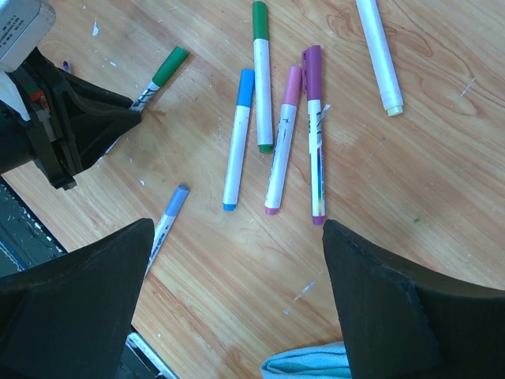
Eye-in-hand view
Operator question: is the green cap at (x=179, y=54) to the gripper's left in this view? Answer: Yes
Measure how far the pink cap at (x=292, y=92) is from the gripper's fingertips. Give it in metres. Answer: About 0.141 metres
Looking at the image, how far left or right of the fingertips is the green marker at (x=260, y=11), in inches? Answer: Right: 0.6 inches
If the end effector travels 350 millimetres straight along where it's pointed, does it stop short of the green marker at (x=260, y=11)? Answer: No
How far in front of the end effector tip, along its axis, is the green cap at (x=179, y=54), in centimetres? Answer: About 19.1 centimetres
